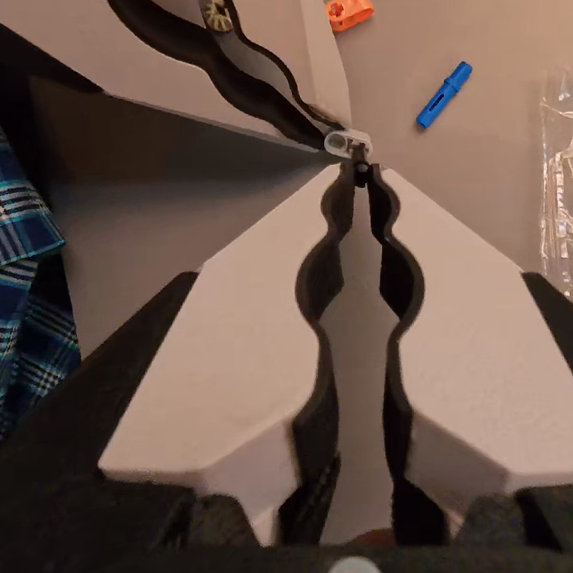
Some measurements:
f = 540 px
Is the spot at pixel (408, 229) at a shallower depth than the spot at pixel (48, 237)? Yes or no?
Yes.
Looking at this photo, would you say the spot at pixel (98, 153) is nearer to the camera than the spot at pixel (406, 366)? Yes or no?
No.
Give me the range from the camera to the spot at pixel (510, 304). I need it in cm. Digits only.
8.5
